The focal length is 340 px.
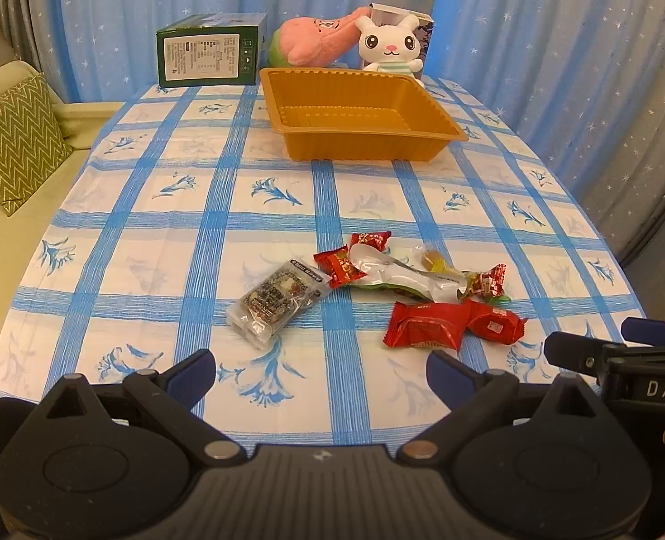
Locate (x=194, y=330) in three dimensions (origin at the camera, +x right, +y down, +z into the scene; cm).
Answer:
(-11.1, 4.9, 25.5)

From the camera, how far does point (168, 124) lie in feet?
1.488

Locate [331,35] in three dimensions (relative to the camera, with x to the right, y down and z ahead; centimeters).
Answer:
(0.1, -49.7, 59.2)

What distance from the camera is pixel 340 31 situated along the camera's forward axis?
587 millimetres

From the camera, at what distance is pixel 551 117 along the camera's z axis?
0.817m

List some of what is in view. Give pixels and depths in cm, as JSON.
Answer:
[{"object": "dark green cardboard box", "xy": [208, 53], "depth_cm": 51.6}, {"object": "torn white-and-silver foil pouch", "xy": [394, 274], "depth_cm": 29.7}, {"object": "pink plush toy", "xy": [313, 37], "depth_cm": 57.7}, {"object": "table", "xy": [186, 238], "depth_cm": 31.5}]

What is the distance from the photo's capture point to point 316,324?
27.7cm

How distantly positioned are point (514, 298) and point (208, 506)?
0.358 meters

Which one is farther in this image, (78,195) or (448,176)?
(448,176)

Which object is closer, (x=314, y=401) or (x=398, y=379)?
(x=314, y=401)

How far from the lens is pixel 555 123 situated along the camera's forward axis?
0.837 m

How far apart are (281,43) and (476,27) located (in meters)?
0.560

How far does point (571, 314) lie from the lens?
1.060ft

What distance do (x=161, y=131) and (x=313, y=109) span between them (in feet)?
0.821

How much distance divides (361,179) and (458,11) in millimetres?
724

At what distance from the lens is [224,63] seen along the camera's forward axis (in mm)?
538

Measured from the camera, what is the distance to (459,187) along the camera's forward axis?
0.446 metres

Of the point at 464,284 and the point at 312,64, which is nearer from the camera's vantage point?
the point at 464,284
